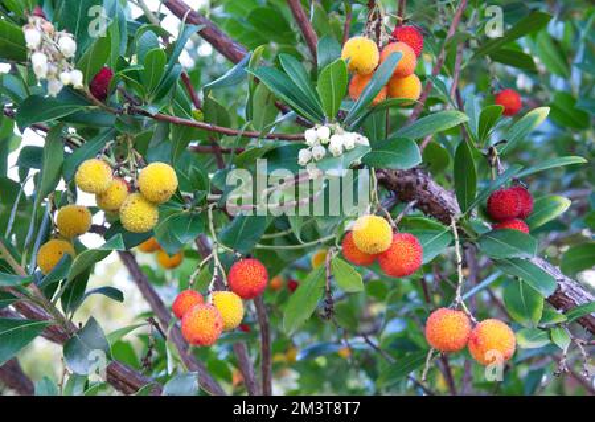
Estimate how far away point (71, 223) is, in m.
0.632
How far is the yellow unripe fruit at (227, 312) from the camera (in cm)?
57.7
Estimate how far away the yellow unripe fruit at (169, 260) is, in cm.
83.0
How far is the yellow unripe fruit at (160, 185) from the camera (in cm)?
57.6
